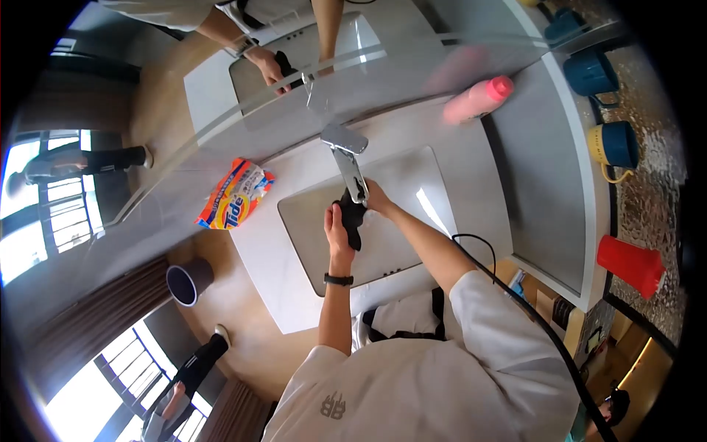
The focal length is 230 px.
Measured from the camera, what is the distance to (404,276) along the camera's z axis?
60.0cm

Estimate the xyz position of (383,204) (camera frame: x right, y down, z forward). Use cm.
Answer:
(8.8, -7.6, 54.9)

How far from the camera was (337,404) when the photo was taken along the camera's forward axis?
27.6 centimetres

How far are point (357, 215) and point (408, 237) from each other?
135mm

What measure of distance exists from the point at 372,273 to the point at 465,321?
47.4cm

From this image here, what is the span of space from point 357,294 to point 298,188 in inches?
13.35

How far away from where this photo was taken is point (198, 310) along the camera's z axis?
155.4cm

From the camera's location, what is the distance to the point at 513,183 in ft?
1.726

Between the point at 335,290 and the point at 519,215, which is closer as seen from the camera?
the point at 335,290

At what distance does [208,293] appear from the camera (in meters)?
1.555

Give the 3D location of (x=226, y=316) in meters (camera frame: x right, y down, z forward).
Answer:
(-0.998, 0.676, 1.607)

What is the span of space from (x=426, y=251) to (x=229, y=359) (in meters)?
2.148

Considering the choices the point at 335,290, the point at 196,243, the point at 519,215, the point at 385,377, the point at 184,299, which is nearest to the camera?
the point at 385,377

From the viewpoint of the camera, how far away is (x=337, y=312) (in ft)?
1.469

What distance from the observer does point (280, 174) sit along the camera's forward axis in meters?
0.559

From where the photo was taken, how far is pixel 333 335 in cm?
42.3

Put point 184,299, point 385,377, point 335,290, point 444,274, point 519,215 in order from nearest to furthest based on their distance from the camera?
point 385,377 < point 444,274 < point 335,290 < point 519,215 < point 184,299

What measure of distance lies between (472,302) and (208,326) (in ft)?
6.673

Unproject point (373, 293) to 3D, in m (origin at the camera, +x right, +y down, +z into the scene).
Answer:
(0.074, 0.161, 0.616)

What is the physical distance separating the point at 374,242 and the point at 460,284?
43.3 cm

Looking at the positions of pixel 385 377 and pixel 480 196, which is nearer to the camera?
pixel 385 377

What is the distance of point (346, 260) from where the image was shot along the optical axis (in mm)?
493
